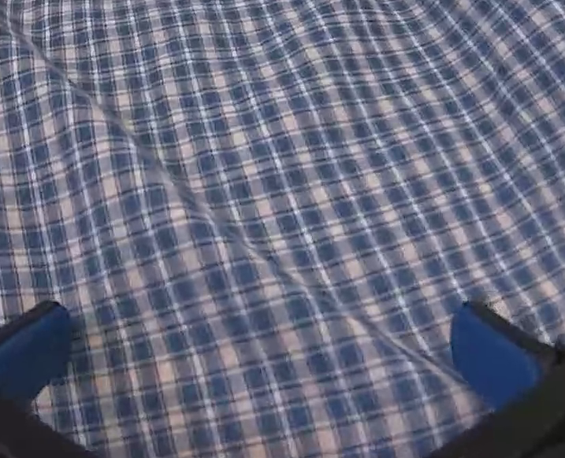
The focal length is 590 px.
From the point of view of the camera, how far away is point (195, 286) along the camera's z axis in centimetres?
15.2

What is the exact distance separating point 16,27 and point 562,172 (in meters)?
0.204

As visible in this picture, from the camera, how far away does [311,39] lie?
0.663 feet

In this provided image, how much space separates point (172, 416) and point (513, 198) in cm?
11.8

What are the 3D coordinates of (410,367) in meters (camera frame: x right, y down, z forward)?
(0.032, 0.035, 0.143)

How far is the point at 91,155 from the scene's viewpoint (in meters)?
0.169

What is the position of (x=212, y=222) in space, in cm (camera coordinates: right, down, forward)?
(-1.9, -0.2, 16.0)

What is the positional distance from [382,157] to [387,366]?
0.228ft

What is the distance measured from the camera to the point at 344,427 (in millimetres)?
138

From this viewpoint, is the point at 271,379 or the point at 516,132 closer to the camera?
the point at 271,379

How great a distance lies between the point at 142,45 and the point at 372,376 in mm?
142

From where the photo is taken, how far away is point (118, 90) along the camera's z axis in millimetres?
195

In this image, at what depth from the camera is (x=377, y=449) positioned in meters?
0.135

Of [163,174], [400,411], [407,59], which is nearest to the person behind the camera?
[400,411]

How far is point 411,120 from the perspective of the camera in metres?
0.190

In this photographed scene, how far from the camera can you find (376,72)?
0.200 meters

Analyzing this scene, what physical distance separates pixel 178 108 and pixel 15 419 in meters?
0.139

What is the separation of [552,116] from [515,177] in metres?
0.024

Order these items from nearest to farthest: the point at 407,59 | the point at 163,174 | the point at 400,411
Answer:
1. the point at 400,411
2. the point at 163,174
3. the point at 407,59

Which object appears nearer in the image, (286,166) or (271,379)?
(271,379)

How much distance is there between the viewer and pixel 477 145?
0.185m

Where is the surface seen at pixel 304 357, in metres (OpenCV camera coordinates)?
(0.006, 0.032, 0.144)
